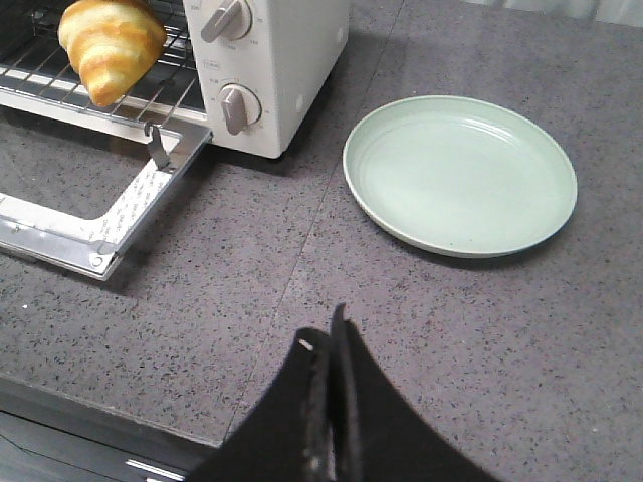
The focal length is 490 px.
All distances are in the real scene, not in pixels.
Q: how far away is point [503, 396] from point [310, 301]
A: It's about 5.7 inches.
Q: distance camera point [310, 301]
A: Maybe 14.5 inches.
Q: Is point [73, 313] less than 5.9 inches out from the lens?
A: No.
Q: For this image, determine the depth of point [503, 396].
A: Around 12.8 inches.
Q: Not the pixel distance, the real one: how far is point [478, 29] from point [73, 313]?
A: My estimate is 22.2 inches.
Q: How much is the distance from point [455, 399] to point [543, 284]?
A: Around 4.8 inches, point to point.
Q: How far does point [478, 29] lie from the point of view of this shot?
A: Estimated at 25.0 inches.
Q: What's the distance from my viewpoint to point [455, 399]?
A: Approximately 12.7 inches.
